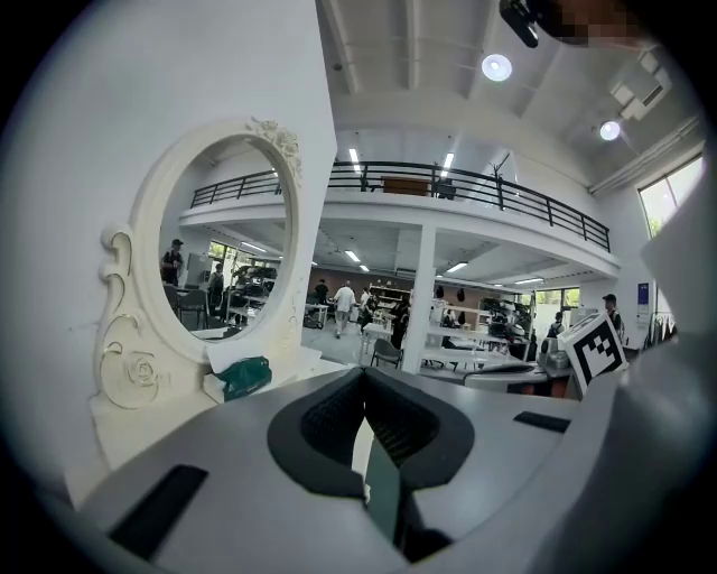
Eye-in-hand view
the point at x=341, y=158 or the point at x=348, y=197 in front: The point at x=348, y=197
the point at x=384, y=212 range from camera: 2.51 metres
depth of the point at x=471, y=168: 3.78 metres
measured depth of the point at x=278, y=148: 0.39 metres
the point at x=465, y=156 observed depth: 3.49 metres
